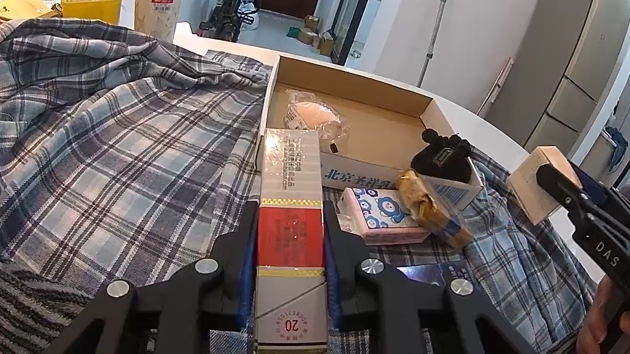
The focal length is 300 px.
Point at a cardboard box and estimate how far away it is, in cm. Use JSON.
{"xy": [290, 309], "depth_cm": 8.3}
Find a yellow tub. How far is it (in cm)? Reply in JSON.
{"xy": [78, 4], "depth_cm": 30.2}
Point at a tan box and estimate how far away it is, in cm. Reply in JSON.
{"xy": [536, 202], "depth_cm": 16.5}
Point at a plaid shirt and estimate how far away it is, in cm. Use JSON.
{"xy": [91, 152], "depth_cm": 21.9}
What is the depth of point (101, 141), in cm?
23.4
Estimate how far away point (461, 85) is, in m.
1.637
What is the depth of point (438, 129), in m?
0.370
